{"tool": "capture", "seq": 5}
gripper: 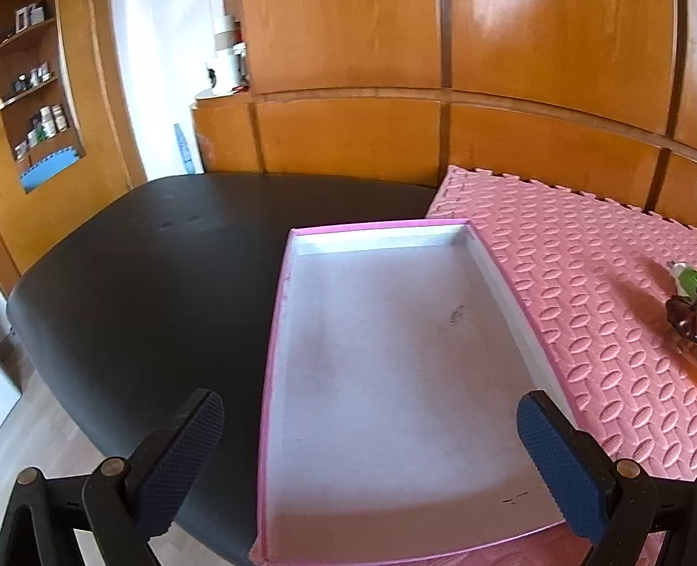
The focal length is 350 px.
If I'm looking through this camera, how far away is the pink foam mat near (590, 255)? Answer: Looks like 0.347 m.
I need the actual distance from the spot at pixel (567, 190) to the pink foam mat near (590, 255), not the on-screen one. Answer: approx 0.189 m
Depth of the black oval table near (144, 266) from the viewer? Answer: Depth: 0.469 m.
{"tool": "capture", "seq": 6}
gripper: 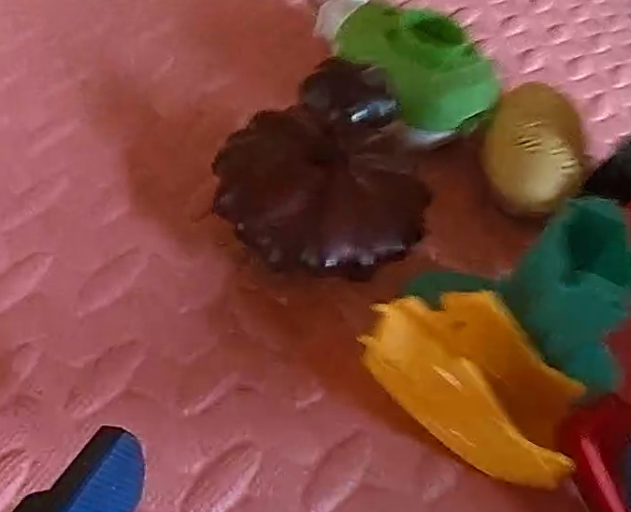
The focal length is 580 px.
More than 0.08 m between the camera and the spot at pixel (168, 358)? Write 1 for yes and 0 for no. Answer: 1
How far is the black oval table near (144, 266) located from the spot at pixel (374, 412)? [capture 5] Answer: ~0.424 m
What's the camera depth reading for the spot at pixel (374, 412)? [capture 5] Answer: Roughly 0.222 m from the viewpoint.
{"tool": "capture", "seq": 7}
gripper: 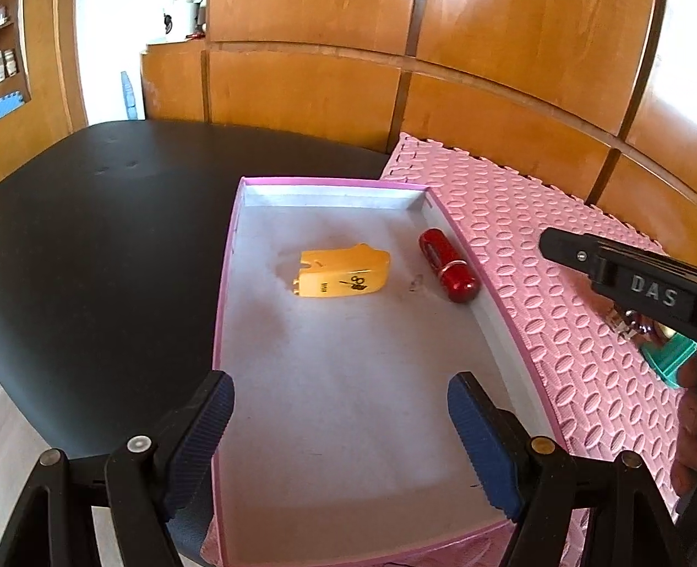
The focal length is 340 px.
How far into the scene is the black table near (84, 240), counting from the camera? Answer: I'd say 0.309 m.
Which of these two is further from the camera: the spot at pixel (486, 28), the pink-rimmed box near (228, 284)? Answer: That would be the spot at pixel (486, 28).
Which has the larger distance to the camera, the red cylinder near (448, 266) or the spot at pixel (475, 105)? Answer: I'd go with the spot at pixel (475, 105).
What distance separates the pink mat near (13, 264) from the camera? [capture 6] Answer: About 0.164 m.
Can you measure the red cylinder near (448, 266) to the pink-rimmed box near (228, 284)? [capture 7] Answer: That's roughly 0.164 m.
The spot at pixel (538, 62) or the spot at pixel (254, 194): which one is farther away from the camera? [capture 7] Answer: The spot at pixel (538, 62) is deeper.
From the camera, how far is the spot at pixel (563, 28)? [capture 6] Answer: It's about 0.299 m away.
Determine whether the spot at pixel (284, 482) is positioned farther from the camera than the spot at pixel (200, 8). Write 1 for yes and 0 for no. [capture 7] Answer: 0
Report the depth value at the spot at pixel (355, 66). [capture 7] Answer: Its depth is about 0.471 m.
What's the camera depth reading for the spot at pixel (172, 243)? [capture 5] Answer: 0.513 m, roughly.
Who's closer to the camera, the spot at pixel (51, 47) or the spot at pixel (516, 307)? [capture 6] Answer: That's the spot at pixel (516, 307).
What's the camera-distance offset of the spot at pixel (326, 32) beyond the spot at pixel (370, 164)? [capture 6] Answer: About 0.064 m.
